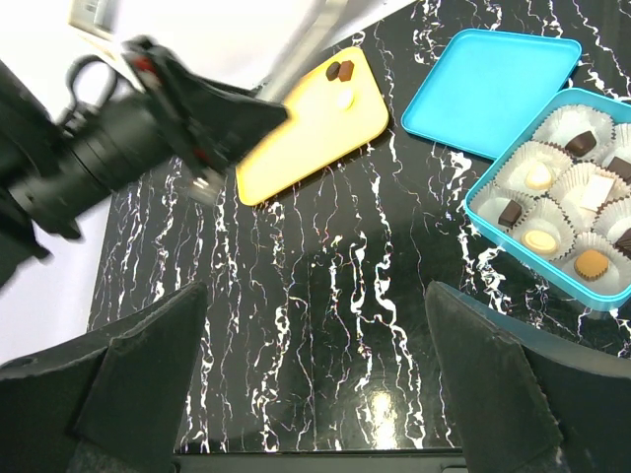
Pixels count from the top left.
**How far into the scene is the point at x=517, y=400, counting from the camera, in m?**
0.080

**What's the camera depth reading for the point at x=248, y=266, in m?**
0.670

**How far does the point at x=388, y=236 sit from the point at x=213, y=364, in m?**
0.357

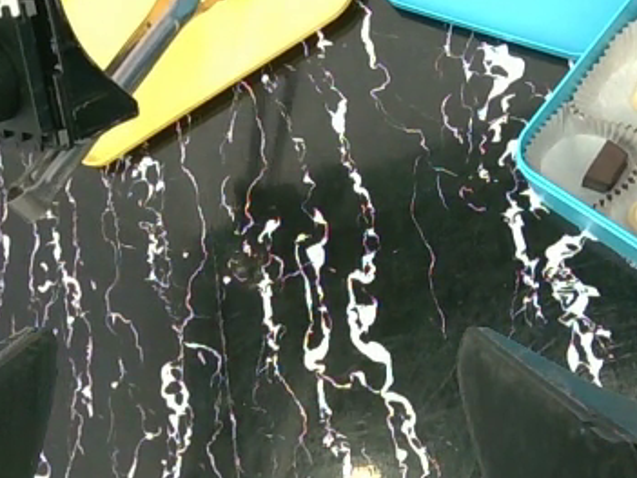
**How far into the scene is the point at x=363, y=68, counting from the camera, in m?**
0.562

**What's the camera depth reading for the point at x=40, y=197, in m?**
0.458

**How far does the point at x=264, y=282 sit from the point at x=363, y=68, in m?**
0.184

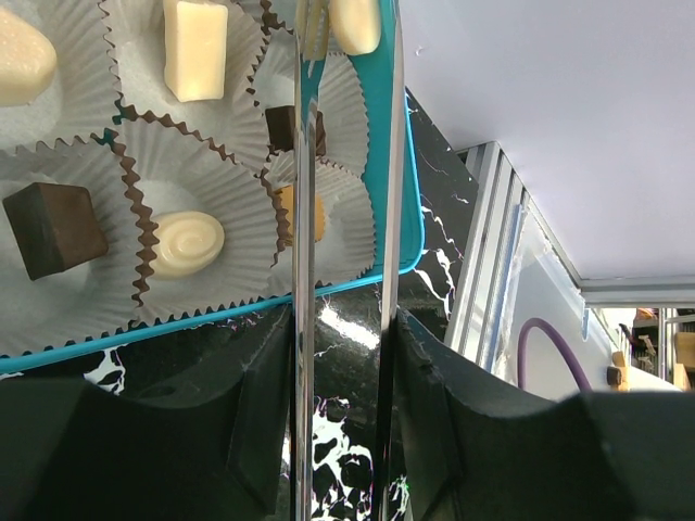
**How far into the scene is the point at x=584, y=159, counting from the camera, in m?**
0.402

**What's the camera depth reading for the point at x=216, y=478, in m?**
0.064

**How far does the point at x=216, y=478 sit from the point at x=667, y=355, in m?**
3.782

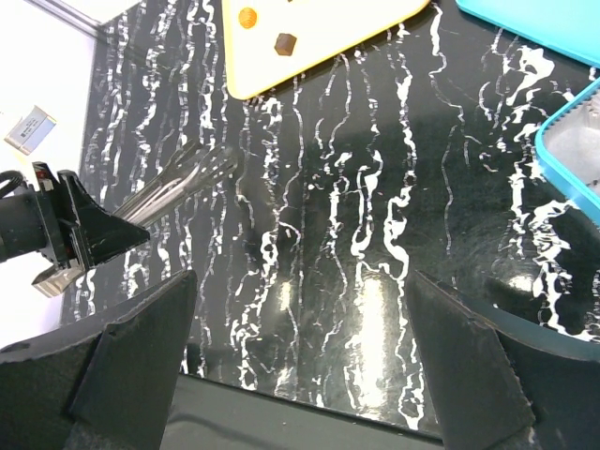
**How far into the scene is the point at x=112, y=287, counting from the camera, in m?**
0.665

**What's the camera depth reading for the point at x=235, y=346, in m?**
0.490

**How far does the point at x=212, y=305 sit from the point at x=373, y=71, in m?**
0.375

